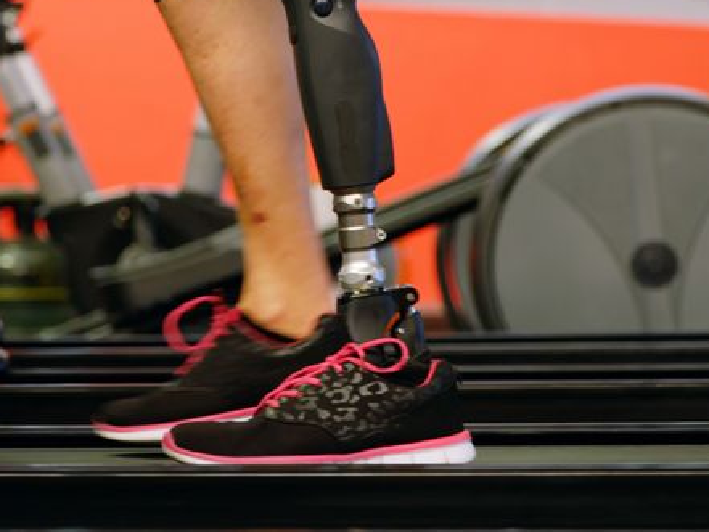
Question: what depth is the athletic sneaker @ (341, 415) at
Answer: Somewhere near 8.1 feet.

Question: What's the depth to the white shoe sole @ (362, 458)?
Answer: Depth: 8.1 feet.

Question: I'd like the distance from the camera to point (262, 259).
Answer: Its depth is about 8.7 feet.

